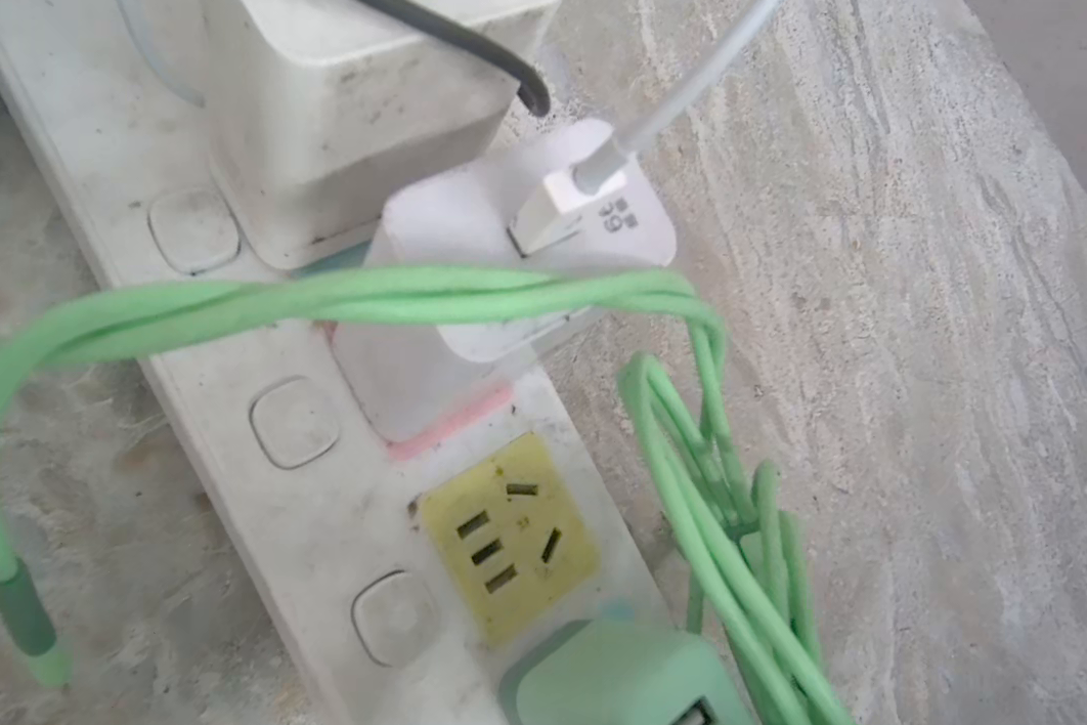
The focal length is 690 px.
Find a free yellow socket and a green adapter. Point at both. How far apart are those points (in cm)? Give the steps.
Free yellow socket: at (507, 549), depth ≈ 15.3 cm
Green adapter: at (616, 706), depth ≈ 10.6 cm
Gap across the image ≈ 2.2 cm
Depth gap = 15.3 - 10.6 = 4.7 cm
Straight-line distance = √(gap across the image² + depth gap²) = √(2.2² + 4.7²) = 5.2 cm
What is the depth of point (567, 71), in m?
0.232
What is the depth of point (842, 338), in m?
0.260
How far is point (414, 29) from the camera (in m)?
0.102
